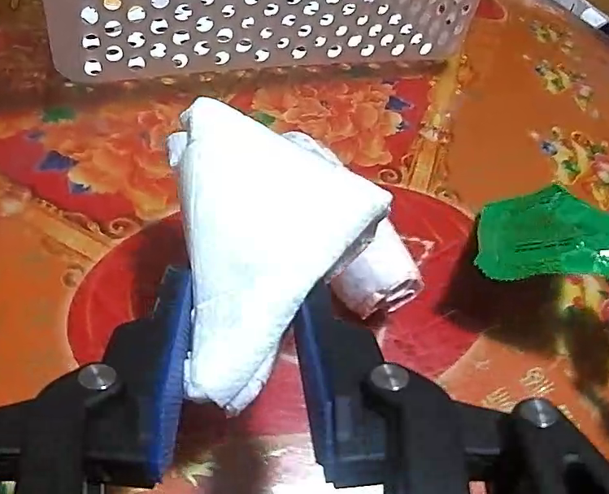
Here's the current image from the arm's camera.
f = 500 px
| viewer distance to the surface at x=76, y=37 | 8.1 inches |
| viewer distance to the surface at x=378, y=412 | 3.2 inches |
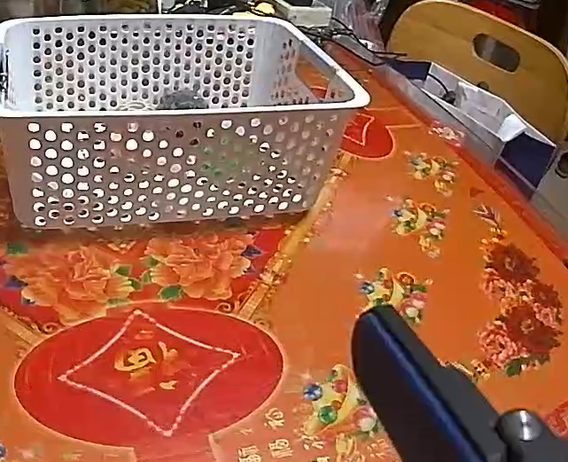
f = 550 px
| viewer distance to the surface at x=495, y=223 | 22.3 inches |
| viewer distance to the surface at x=112, y=202 | 15.8 inches |
